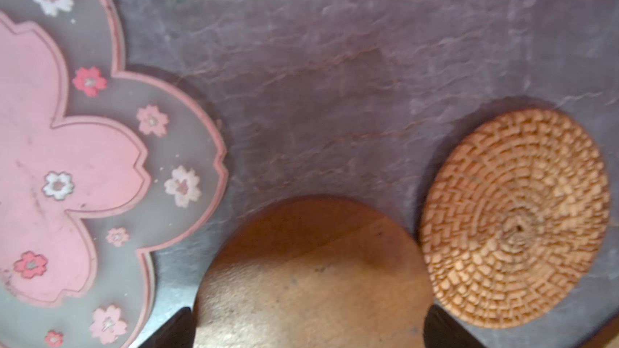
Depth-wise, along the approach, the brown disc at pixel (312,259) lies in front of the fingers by 1.7 centimetres.
